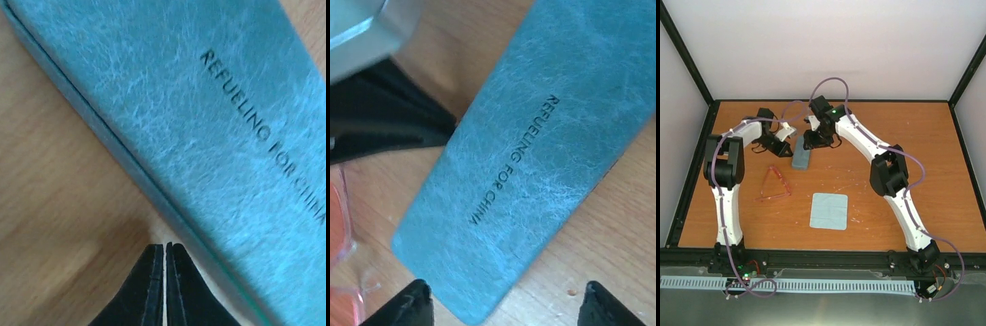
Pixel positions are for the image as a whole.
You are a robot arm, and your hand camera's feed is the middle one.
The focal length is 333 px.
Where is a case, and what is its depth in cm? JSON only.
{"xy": [553, 139], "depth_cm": 13.3}
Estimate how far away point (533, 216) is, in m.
0.138
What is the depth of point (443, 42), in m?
0.185
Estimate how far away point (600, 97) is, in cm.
12.4
